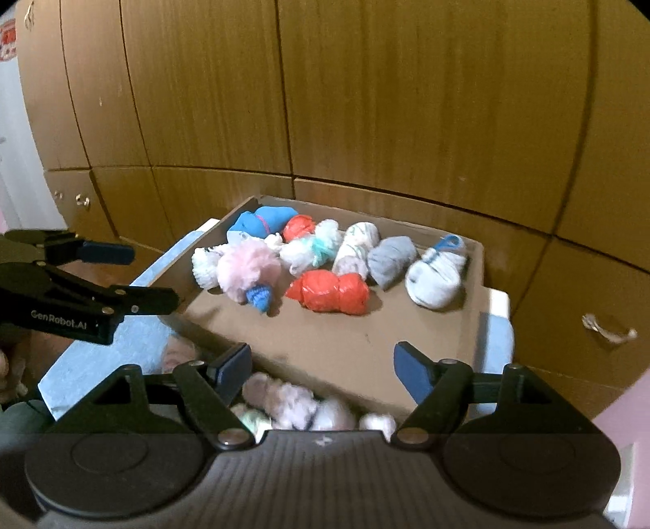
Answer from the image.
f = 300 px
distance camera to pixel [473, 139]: 233 millimeters
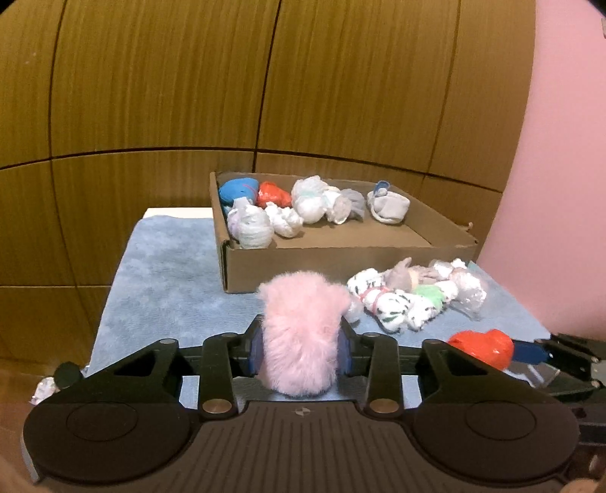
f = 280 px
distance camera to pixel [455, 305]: 259 millimeters
